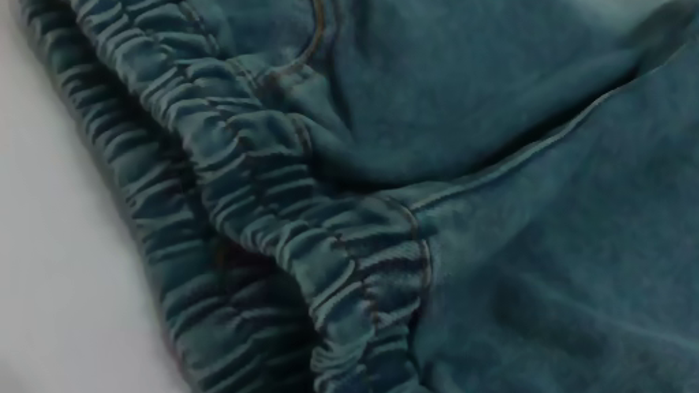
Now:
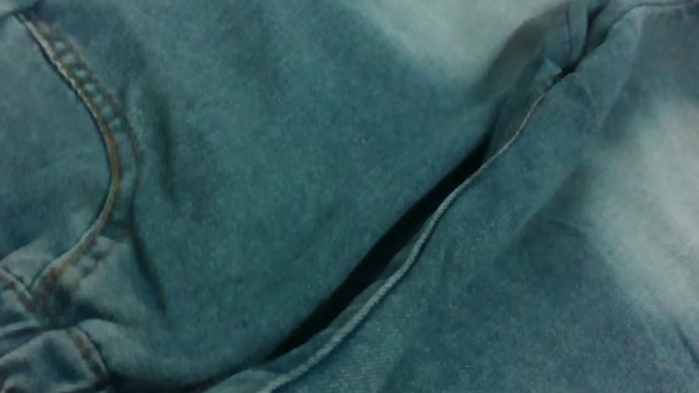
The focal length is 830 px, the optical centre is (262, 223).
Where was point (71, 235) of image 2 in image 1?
[283, 58]
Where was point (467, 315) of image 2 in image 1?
[596, 208]
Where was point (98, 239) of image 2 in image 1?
[304, 66]
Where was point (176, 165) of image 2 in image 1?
[369, 29]
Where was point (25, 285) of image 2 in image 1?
[252, 77]
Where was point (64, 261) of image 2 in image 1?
[281, 70]
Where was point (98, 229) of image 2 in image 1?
[304, 60]
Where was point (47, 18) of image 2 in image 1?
out of view
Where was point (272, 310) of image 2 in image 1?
[438, 150]
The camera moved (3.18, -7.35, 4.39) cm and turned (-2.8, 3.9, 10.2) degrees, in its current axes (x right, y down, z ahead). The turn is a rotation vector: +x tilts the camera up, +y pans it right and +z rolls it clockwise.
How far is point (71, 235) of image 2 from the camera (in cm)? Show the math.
Match in image 1: (283, 58)
Lens distortion: small
Without the rotation = (283, 58) rotated by (2.8, -3.9, -10.2) degrees = (193, 19)
Disparity in y = 19 − 235 = -216 px
Pixels from centre = 19 − 223 = -204 px
Depth = (focal length × move down − pixels from centre × move ahead) / disparity = (830 × (-7.35) − (-204) × 4.39) / (-216) = (-6100.5 − (-895.56)) / (-216) = -5204.94 / (-216) = 24.1 cm
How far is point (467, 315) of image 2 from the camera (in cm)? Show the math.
Match in image 1: (596, 208)
Lens distortion: small
Without the rotation = (596, 208) rotated by (2.8, -3.9, -10.2) degrees = (522, 116)
Disparity in y = 116 − 315 = -199 px
Pixels from centre = 116 − 223 = -107 px
Depth = (focal length × move down − pixels from centre × move ahead) / disparity = (830 × (-7.35) − (-107) × 4.39) / (-199) = (-6100.5 − (-469.73)) / (-199) = -5630.77 / (-199) = 28.3 cm
